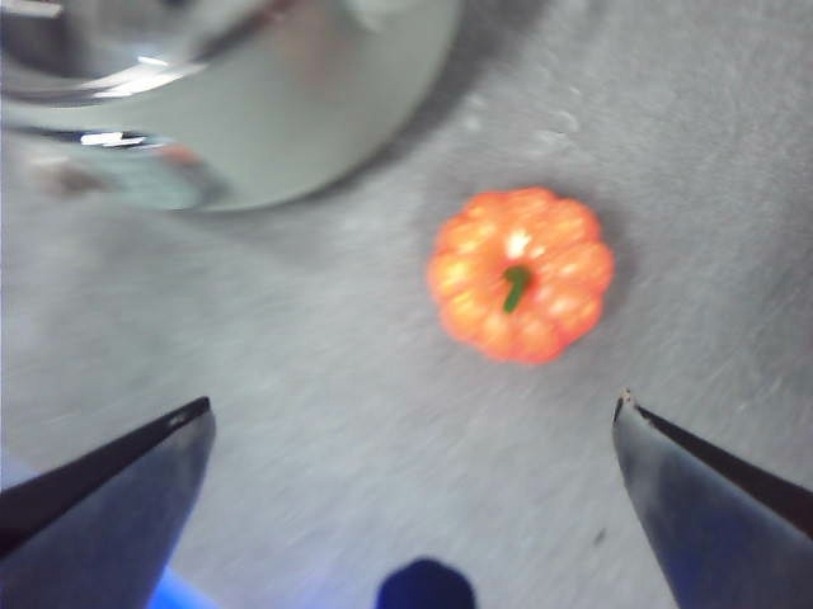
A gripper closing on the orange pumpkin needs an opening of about 0.08 meters.
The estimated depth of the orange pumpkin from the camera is 0.25 meters.
